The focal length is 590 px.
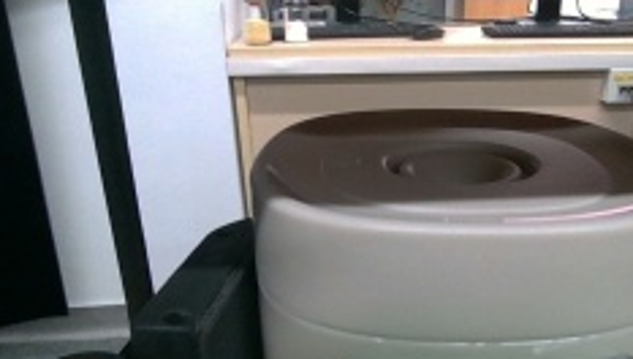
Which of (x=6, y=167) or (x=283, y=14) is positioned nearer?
(x=6, y=167)

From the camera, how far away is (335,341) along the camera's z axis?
0.068 metres

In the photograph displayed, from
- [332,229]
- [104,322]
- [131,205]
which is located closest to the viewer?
[332,229]

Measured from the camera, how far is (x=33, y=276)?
56.14 inches

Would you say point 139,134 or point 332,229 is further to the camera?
point 139,134

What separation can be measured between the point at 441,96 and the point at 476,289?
143.8 centimetres

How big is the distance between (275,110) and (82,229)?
56.4cm

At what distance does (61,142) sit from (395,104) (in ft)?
2.607

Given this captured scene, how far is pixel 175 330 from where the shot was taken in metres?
0.069

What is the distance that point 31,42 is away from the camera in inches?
54.96

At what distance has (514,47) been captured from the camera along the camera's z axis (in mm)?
1442

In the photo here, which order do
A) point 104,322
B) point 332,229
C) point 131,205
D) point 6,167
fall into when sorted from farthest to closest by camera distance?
1. point 104,322
2. point 6,167
3. point 131,205
4. point 332,229

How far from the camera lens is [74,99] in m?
1.431

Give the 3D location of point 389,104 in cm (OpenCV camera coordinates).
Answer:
(18.5, -18.2, 145.6)

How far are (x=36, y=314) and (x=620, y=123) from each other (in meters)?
1.527

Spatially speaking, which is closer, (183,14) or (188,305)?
(188,305)

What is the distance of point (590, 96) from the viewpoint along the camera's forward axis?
1449mm

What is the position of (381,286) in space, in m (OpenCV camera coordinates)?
(0.007, 0.012, 0.064)

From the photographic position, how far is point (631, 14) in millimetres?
1762

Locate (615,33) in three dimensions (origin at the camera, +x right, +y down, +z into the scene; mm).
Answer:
(806, -393, 1527)

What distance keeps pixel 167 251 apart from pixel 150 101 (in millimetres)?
381

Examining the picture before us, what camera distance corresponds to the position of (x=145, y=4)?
4.519 ft

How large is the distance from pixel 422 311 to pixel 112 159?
0.585ft
